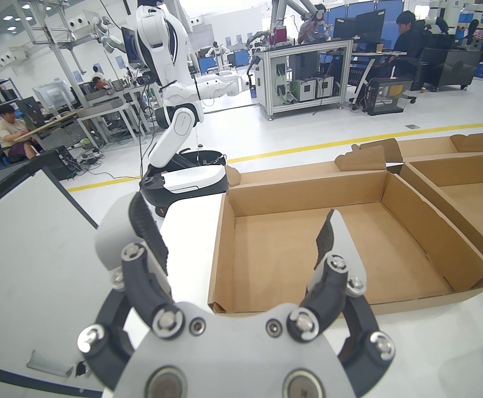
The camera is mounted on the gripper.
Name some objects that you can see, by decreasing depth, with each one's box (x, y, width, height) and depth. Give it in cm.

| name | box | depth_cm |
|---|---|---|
| blue partition panel | [199, 57, 17, 16] | 475.7 |
| blue partition panel | [234, 50, 15, 17] | 460.0 |
| black computer monitor | [79, 81, 17, 14] | 329.4 |
| blue partition panel | [325, 5, 21, 32] | 286.3 |
| white control box | [315, 76, 19, 23] | 273.6 |
| white control box | [291, 80, 26, 22] | 272.6 |
| black office chair | [393, 20, 39, 84] | 242.6 |
| black computer monitor | [332, 18, 23, 21] | 241.2 |
| black computer monitor | [355, 9, 31, 42] | 206.9 |
| black computer monitor | [121, 27, 23, 38] | 87.8 |
| open cardboard box | [208, 146, 275, 168] | 25.5 |

